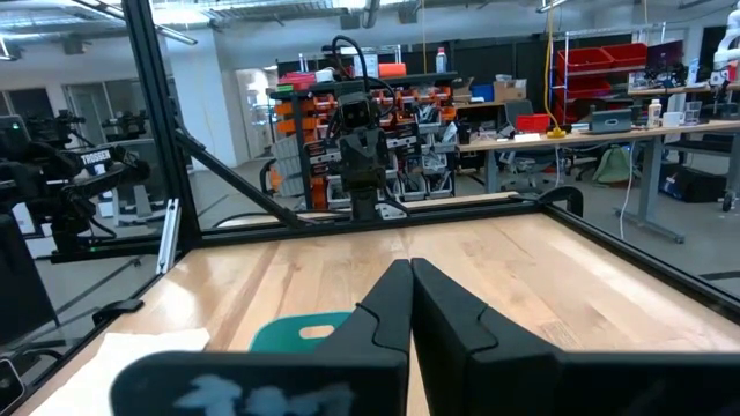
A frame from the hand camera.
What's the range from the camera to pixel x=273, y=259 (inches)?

Roughly 25.9 inches.

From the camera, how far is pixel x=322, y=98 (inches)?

Roughly 90.5 inches.

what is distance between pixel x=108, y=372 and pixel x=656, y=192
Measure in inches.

Roughly 137.2 inches.

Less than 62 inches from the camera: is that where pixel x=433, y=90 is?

No.

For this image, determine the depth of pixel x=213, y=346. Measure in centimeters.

Roughly 42.6 centimeters.

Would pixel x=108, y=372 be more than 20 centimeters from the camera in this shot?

Yes.

